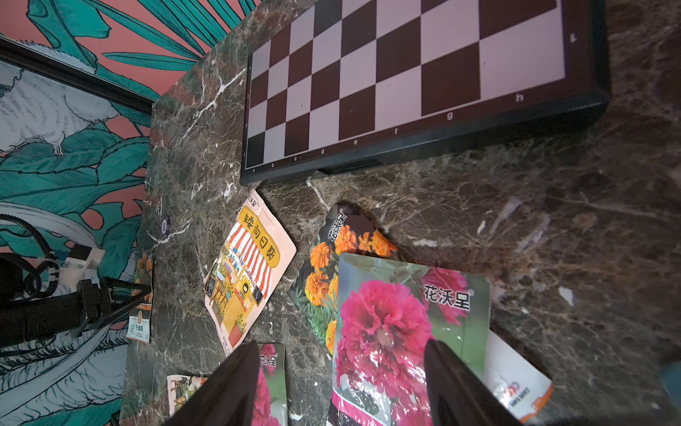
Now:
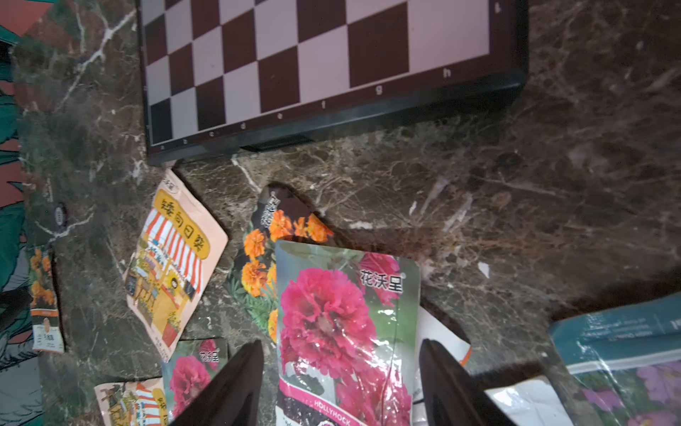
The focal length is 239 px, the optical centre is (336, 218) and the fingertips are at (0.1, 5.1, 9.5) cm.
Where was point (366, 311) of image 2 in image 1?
[429, 327]
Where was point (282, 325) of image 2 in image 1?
[340, 335]
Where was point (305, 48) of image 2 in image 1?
[382, 86]
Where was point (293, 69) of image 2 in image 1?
[370, 103]
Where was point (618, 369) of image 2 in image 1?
out of view
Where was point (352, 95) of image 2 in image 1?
[423, 122]
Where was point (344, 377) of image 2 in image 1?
[402, 397]
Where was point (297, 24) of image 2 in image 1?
[376, 68]
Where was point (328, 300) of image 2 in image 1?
[389, 313]
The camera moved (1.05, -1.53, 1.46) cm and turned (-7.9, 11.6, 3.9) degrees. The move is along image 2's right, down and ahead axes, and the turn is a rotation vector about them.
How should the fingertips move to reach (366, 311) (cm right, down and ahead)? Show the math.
Same point in image 1: (429, 327)
Lens distortion: small
Corrected for the turn = (429, 327) rotated by (7.9, -11.6, -3.9) degrees = (379, 280)
Disparity in y = 280 - 311 = -31 px
Pixels from centre = 280 - 218 = 62 px
Depth = (focal length * move down - pixels from centre * move ahead) / disparity = (239 * (-1.53) - 62 * 1.46) / (-31) = (-365.67 - 90.52) / (-31) = -456.19 / (-31) = 14.7 cm
Right of the camera: about 1.8 cm
Down from the camera: about 5.3 cm
Offset = (right, down, depth) - fingertips = (1.8, 5.3, 14.7) - (0.1, 5.1, 9.5) = (1.7, 0.2, 5.2) cm
Would closing now pinch that exact spot? no
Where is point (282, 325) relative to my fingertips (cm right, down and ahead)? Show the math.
Same point in image 1: (340, 335)
Lens distortion: small
Corrected for the turn = (340, 335) rotated by (7.9, -11.6, -3.9) degrees = (299, 299)
Disparity in y = 299 - 325 = -26 px
Pixels from centre = 299 - 218 = 81 px
Depth = (focal length * move down - pixels from centre * move ahead) / disparity = (239 * (-1.53) - 81 * 1.46) / (-26) = (-365.67 - 118.26) / (-26) = -483.93 / (-26) = 18.6 cm
Right of the camera: about -4.2 cm
Down from the camera: about 7.7 cm
Offset = (right, down, depth) - fingertips = (-4.2, 7.7, 18.6) - (0.1, 5.1, 9.5) = (-4.3, 2.6, 9.1) cm
Would closing now pinch that exact spot? no
